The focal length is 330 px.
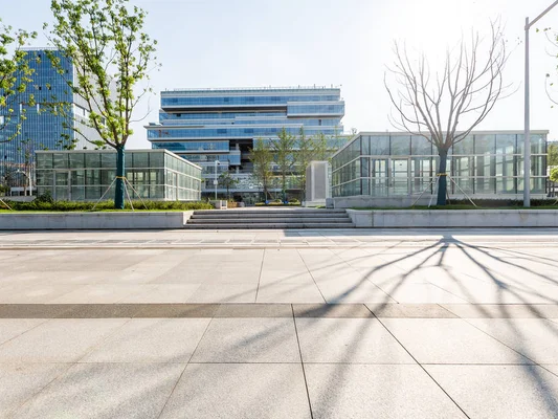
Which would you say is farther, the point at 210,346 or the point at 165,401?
the point at 210,346

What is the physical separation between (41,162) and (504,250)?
33.2 m

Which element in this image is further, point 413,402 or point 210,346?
point 210,346

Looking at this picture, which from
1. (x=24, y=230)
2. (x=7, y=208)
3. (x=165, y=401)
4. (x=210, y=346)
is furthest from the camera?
(x=7, y=208)

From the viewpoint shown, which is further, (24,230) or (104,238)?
(24,230)

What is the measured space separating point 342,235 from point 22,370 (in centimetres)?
1234

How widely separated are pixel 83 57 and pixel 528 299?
23616 mm

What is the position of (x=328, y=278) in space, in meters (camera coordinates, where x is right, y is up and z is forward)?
(0.96, -1.35, 6.49)

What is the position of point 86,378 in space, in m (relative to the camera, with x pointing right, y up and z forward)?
(-1.66, -1.45, 2.77)

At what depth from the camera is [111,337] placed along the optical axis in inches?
143

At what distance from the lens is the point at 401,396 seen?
2.55 metres

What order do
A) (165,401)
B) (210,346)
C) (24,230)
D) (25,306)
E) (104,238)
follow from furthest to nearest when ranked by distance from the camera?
(24,230)
(104,238)
(25,306)
(210,346)
(165,401)

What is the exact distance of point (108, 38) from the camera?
63.3 ft

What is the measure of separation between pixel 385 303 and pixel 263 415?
3.10 m

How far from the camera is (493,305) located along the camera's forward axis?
189 inches

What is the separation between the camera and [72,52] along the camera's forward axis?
62.1ft

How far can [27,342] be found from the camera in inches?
138

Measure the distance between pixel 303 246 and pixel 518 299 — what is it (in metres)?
6.41

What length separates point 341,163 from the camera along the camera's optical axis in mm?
28279

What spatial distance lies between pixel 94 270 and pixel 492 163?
79.6 ft

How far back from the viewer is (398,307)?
471 centimetres

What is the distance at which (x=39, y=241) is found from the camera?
479 inches

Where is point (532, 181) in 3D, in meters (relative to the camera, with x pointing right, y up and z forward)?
(16.92, 1.85, 22.58)
